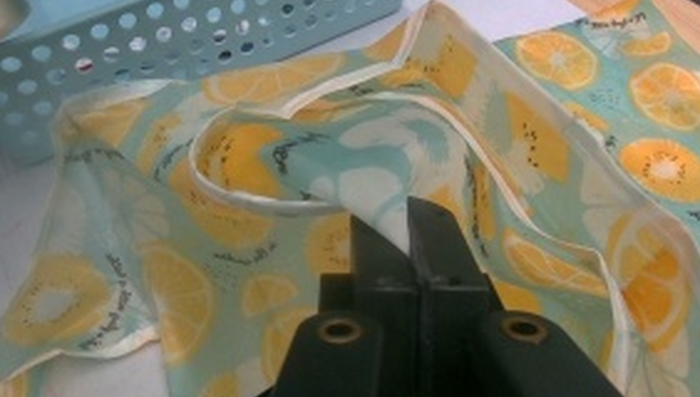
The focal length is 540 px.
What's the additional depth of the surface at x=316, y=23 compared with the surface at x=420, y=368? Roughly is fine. About 27 cm
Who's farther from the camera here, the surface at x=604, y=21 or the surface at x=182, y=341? The surface at x=604, y=21
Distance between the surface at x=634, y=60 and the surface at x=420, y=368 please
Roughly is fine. About 33 cm
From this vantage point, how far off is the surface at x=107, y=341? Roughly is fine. About 25 cm
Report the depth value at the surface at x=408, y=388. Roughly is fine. About 8 cm
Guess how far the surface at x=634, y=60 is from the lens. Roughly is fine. About 34 cm
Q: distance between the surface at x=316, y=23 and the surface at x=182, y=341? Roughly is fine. About 21 cm
